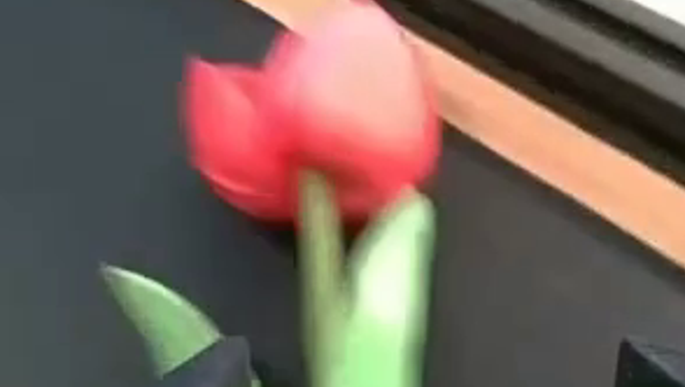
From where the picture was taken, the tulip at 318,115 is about 14.4 centimeters away.
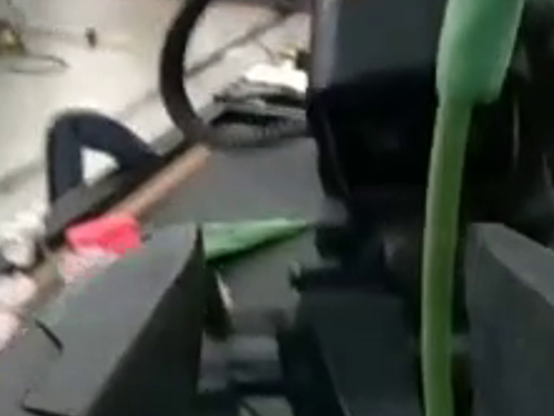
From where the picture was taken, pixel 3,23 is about 431.6 centimeters away.
